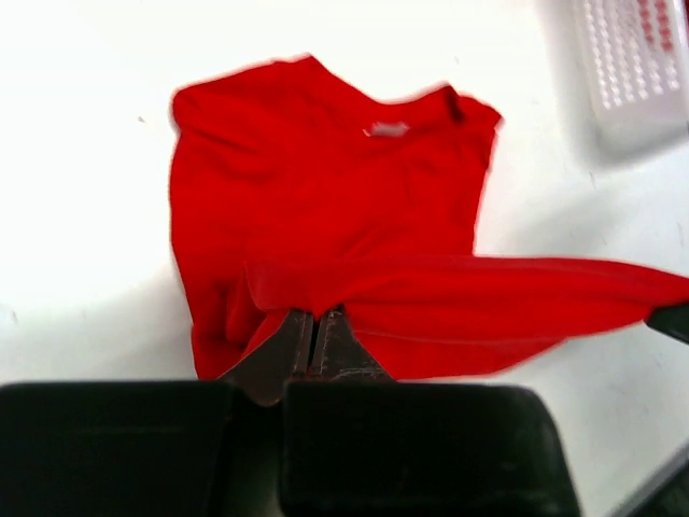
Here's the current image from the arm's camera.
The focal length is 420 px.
[INFO] cloth pixel: x=324, y=215
[INFO] camera range to the point at x=78, y=361: 258 millimeters
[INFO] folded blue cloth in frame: N
